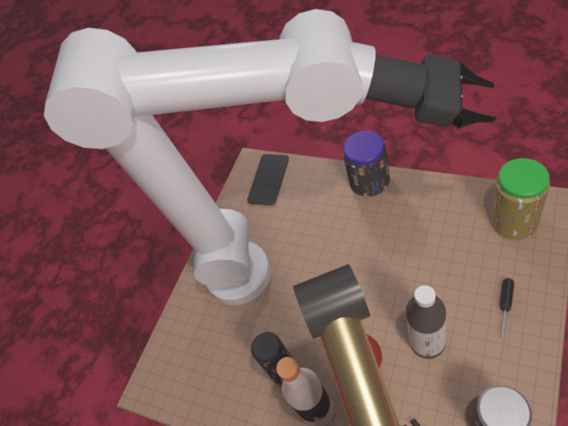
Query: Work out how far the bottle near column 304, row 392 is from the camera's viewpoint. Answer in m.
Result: 0.79
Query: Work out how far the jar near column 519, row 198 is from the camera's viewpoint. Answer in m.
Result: 0.92
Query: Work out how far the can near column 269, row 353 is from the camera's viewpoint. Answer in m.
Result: 0.87
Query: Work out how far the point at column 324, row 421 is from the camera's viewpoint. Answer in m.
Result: 0.90
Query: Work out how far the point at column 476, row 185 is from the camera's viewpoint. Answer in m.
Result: 1.11
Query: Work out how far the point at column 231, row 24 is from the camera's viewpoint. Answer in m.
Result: 2.70
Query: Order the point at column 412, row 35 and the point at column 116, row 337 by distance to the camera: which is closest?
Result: point at column 116, row 337
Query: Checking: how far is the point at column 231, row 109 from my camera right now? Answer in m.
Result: 2.34
